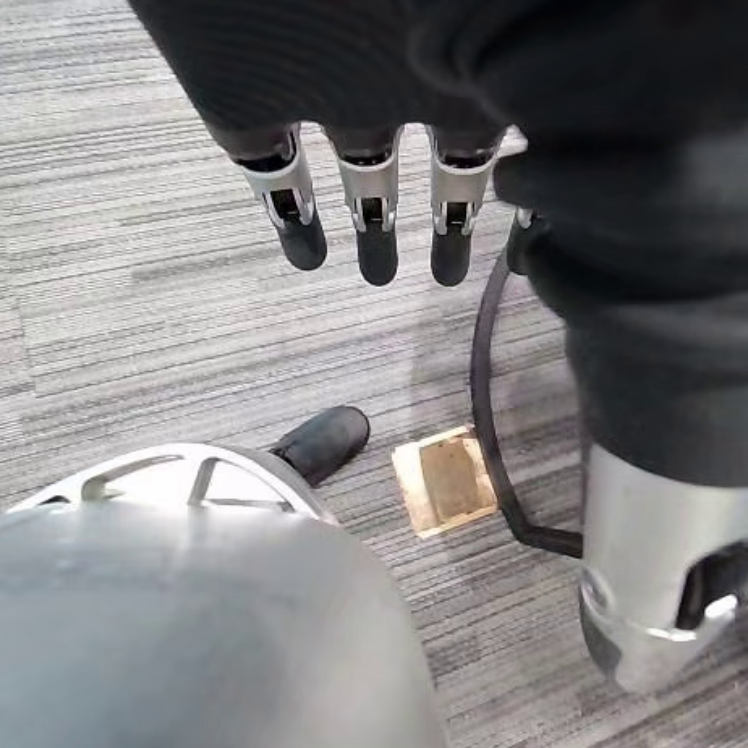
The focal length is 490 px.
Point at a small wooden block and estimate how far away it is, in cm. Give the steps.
Pixel: (447, 480)
Opposite edges: (429, 437), (457, 525)
Size in pixels = √((457 − 429)² + (525 − 437)²) = 92 px
True size ≈ 11.2 cm
Depth = focal length × true size ÷ size in pixels = 490 × 11.2 ÷ 92 = 59.7 cm
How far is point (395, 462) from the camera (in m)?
0.592
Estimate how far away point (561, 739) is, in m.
0.572
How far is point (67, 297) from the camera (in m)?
0.561
